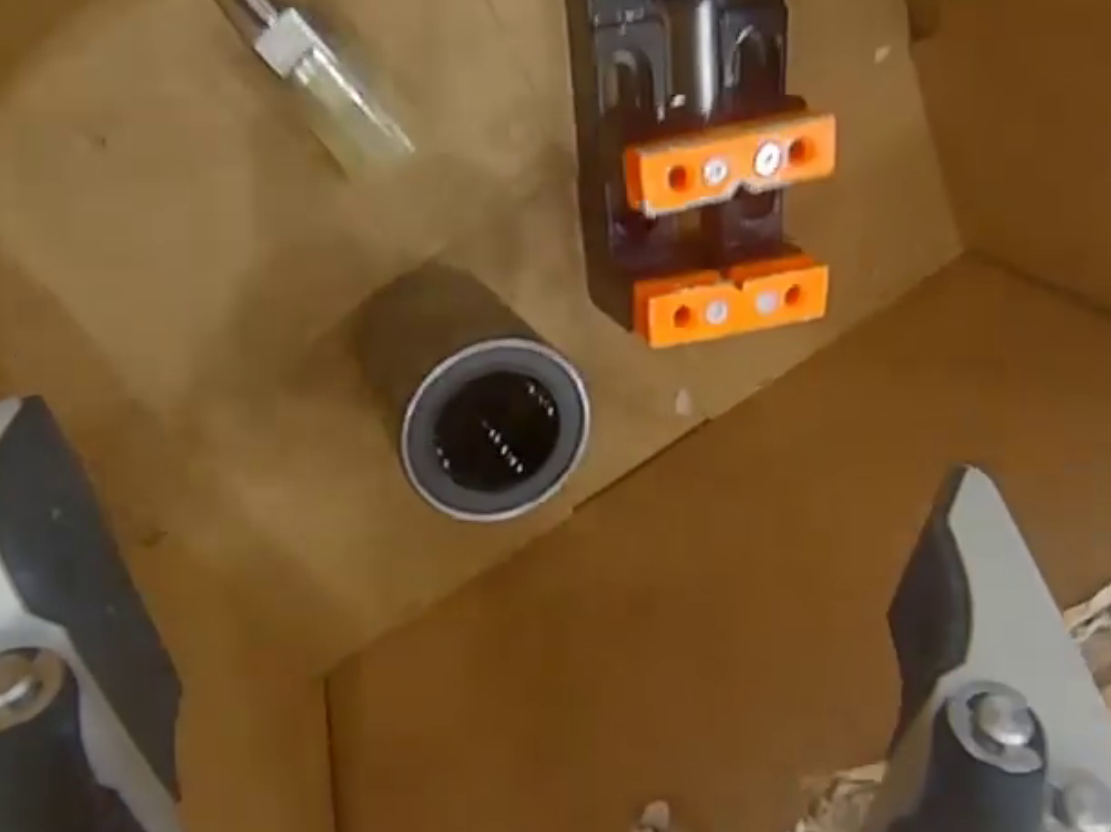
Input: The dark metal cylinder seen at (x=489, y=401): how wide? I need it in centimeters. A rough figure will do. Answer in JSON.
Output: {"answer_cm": 4}
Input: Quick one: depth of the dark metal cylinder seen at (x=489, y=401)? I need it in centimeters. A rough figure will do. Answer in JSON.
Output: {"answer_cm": 24}
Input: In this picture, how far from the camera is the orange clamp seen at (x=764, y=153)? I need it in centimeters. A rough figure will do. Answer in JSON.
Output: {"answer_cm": 23}
